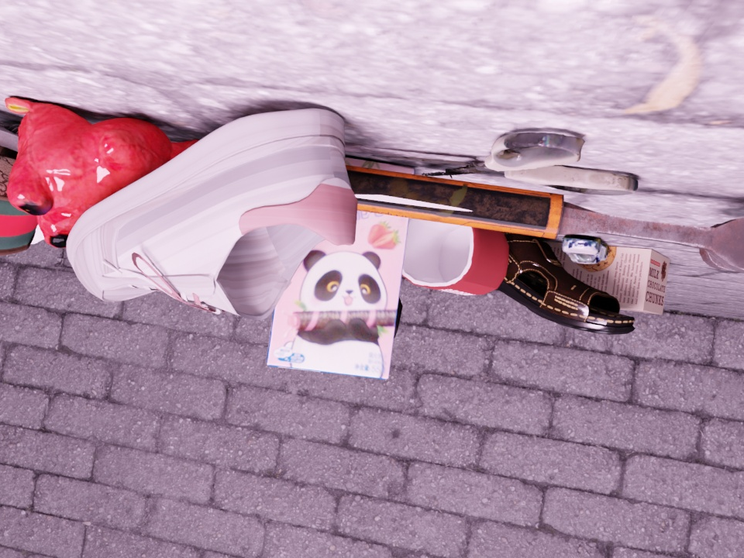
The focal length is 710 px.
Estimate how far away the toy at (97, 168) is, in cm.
47.2
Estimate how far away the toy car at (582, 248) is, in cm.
78.9
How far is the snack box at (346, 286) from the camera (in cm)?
50.9
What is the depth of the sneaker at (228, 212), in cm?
43.4
